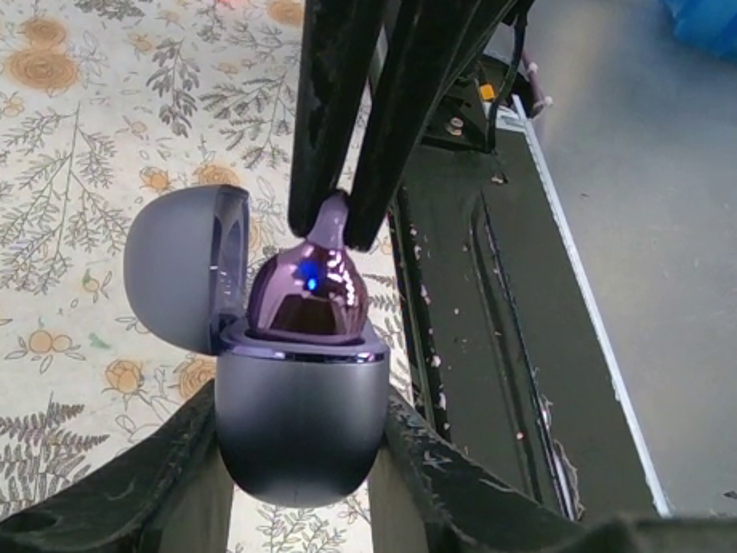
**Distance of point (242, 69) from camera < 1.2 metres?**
Yep.

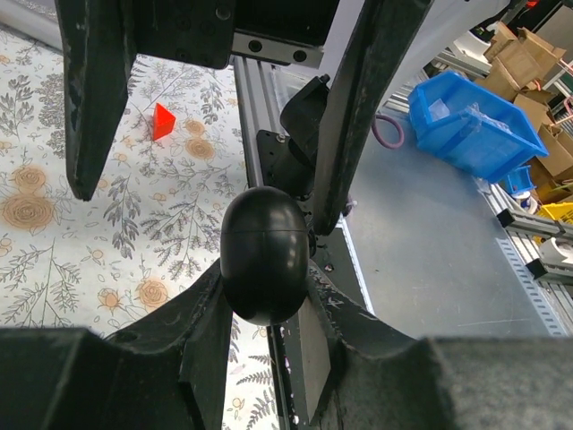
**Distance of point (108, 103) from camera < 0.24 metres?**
Yep.

